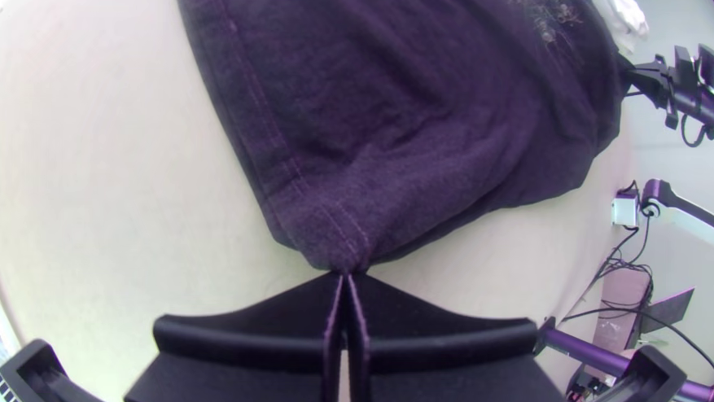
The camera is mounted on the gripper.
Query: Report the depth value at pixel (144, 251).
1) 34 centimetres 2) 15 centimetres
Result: 2) 15 centimetres
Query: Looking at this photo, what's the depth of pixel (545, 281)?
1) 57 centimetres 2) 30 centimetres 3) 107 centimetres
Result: 2) 30 centimetres
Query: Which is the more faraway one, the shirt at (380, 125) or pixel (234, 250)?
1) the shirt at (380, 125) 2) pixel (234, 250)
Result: 1) the shirt at (380, 125)
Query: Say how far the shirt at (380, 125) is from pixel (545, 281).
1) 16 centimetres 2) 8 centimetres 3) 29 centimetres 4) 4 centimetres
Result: 3) 29 centimetres
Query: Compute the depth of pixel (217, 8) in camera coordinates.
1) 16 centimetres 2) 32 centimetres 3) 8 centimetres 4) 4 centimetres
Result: 1) 16 centimetres
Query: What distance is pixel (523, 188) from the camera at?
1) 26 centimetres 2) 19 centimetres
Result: 1) 26 centimetres
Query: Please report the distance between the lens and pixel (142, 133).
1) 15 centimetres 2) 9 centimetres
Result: 1) 15 centimetres
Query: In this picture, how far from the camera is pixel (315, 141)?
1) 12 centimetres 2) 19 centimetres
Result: 2) 19 centimetres
